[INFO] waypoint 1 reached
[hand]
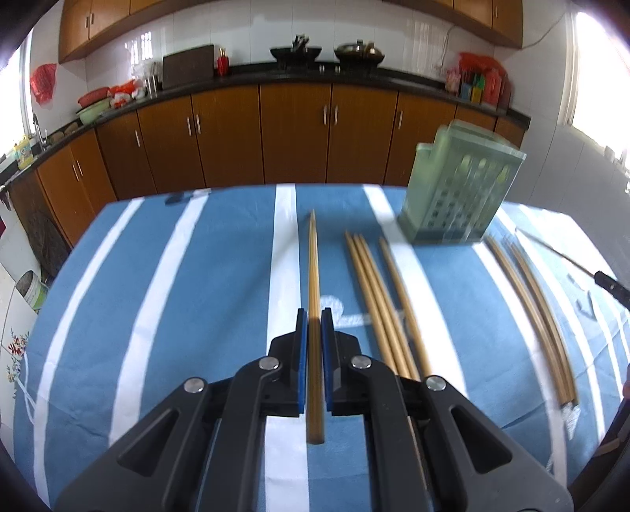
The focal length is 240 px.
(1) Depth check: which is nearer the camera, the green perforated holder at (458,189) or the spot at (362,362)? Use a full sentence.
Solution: Checking the green perforated holder at (458,189) against the spot at (362,362), the one with less depth is the spot at (362,362).
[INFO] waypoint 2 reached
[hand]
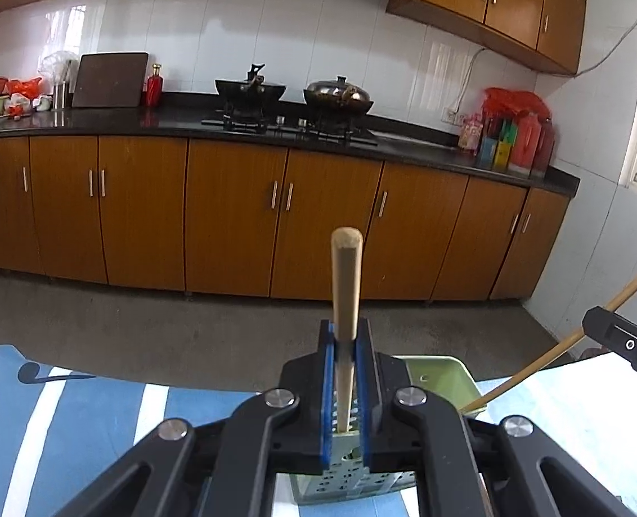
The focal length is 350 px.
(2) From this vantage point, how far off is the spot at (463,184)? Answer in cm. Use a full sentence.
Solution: The spot at (463,184) is at a depth of 144.4 cm.
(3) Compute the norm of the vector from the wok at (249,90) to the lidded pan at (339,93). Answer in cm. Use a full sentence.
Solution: Between the wok at (249,90) and the lidded pan at (339,93), the distance is 38.9 cm.
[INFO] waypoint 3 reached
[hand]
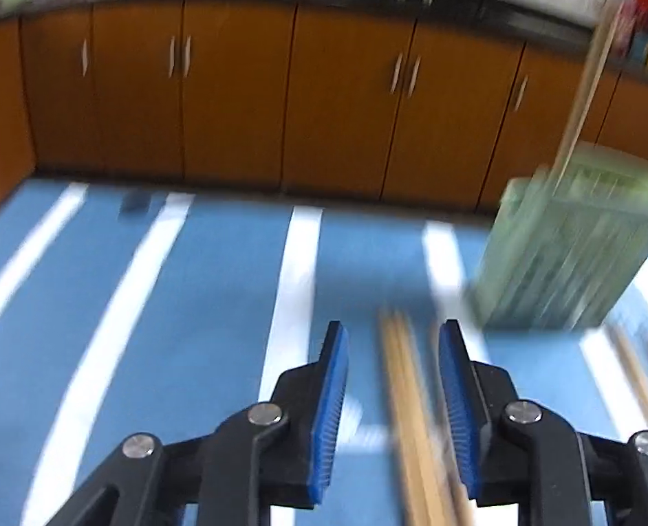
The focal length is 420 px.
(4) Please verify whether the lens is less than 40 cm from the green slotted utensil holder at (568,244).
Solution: Yes.
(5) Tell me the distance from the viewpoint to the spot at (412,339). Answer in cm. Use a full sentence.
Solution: In camera coordinates, the spot at (412,339) has a depth of 32.1 cm.
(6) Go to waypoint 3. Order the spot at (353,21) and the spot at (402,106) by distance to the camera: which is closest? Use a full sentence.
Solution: For the spot at (353,21) versus the spot at (402,106), closer to the camera is the spot at (353,21).
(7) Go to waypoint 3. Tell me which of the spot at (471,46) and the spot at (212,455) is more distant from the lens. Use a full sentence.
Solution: Measured from the camera, the farther of the spot at (471,46) and the spot at (212,455) is the spot at (471,46).
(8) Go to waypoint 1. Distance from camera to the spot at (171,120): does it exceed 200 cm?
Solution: No.
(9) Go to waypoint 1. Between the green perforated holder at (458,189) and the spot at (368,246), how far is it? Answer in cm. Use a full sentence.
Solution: A straight line from the spot at (368,246) to the green perforated holder at (458,189) would be 12.6 cm long.
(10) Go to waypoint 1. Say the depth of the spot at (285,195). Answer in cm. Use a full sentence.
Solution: The depth of the spot at (285,195) is 34.6 cm.
